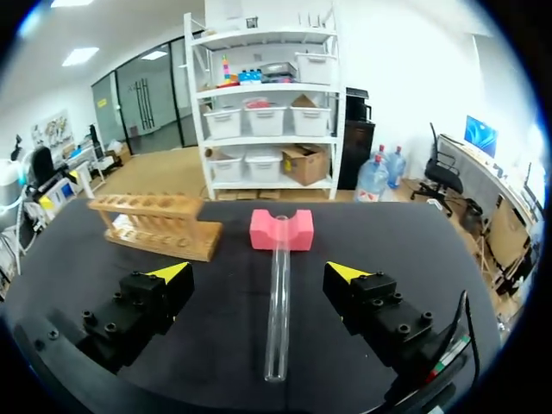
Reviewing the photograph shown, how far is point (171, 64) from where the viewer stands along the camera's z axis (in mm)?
2317

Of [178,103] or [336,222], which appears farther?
[178,103]

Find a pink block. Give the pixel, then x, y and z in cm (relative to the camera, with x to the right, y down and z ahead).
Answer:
[301, 233], at (4.6, 4.0, 22.3)

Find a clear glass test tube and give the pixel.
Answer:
[279,298]

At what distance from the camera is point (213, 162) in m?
1.50

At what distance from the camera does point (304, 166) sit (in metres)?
1.41

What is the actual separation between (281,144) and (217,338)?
5.288 feet

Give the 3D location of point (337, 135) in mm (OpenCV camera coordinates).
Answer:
(573, -510, 1283)

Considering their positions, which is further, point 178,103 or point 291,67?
point 178,103

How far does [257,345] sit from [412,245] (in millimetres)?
272

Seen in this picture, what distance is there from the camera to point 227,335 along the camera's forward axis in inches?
5.77

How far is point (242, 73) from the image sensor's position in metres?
1.11

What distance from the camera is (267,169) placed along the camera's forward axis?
1.51 metres

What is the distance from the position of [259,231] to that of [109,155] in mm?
4128

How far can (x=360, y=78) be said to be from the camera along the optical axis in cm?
135.0

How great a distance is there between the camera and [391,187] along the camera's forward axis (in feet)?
5.52

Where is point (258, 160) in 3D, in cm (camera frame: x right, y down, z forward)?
(-4.8, -32.4, 145.3)

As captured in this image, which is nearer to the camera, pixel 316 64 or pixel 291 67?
pixel 316 64

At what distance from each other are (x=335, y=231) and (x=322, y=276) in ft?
0.28
